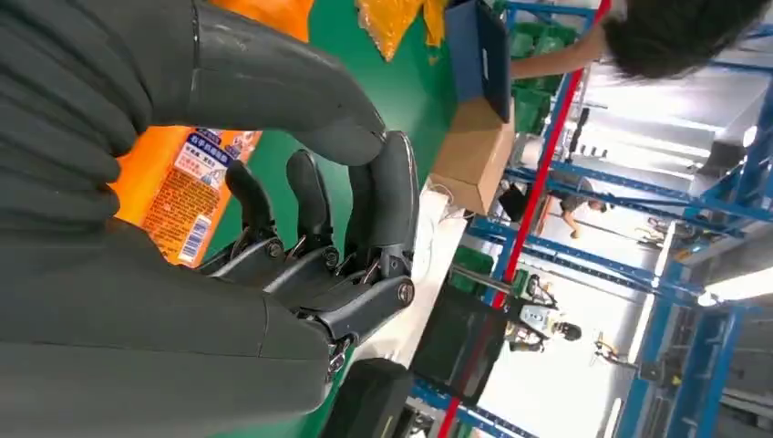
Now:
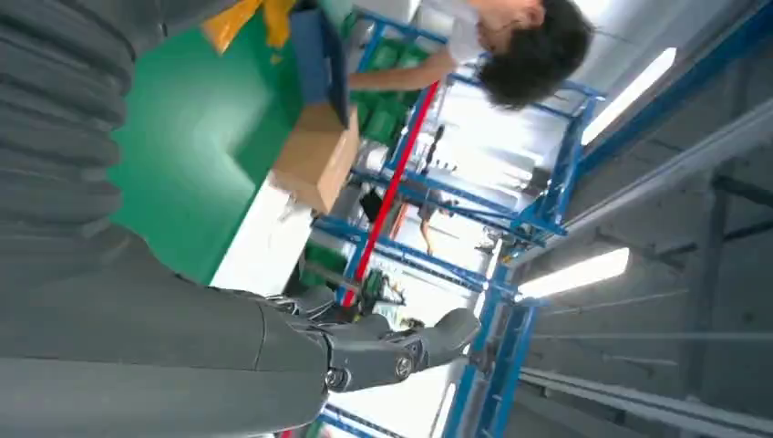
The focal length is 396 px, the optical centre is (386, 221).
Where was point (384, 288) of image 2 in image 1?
[534, 290]
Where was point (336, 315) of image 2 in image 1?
[490, 319]
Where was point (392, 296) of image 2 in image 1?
[542, 298]
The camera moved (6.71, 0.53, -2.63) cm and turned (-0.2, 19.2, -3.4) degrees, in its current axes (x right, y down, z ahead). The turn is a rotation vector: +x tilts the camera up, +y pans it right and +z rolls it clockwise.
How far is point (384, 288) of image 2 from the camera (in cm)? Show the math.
Match in image 1: (534, 290)
Lens distortion: small
Without the rotation = (534, 290) rotated by (0.2, -19.2, 3.4) degrees = (391, 289)
Parallax in x = 391 - 384 = 7 px, too small to triangulate
Depth ≈ 415.6 cm
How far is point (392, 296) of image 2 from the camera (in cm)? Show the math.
Match in image 1: (542, 298)
Lens distortion: small
Without the rotation = (542, 298) rotated by (0.2, -19.2, 3.4) degrees = (398, 296)
Parallax in x = 398 - 392 = 6 px, too small to triangulate
Depth ≈ 416.1 cm
